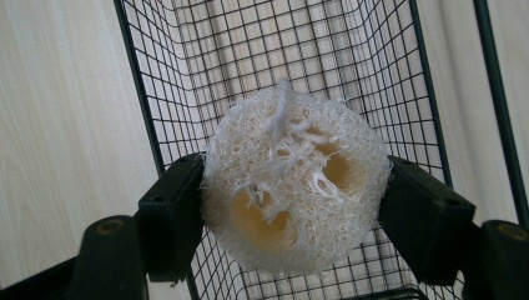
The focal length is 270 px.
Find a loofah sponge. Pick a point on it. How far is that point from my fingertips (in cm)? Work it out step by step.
Where the fingertips would meet: pixel (285, 165), depth ≈ 11.2 cm
Loofah sponge: pixel (296, 173), depth ≈ 6.9 cm
Ahead = object depth - fingertip depth = 6.9 - 11.2 = -4.3 cm
Right of the fingertips ≈ -0.1 cm
Down from the fingertips ≈ -0.1 cm
Distance = sqrt(ahead^2 + right^2 + down^2) = sqrt((-4.3)^2 + (-0.1)^2 + (-0.1)^2) = 4.3 cm
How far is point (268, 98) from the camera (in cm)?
7.0
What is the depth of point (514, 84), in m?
0.202
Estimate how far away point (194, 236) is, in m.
0.080
